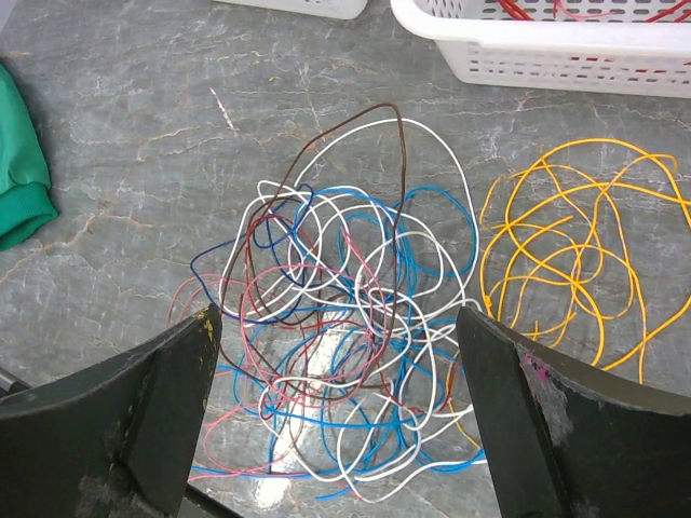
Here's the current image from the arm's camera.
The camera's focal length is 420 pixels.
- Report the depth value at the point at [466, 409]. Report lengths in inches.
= 11.4
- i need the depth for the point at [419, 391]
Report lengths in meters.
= 0.303
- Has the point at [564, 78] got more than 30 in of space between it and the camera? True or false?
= false
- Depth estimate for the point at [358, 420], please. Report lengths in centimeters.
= 30.8
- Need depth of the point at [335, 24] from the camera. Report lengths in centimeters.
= 39.6
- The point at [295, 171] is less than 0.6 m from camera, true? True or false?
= true
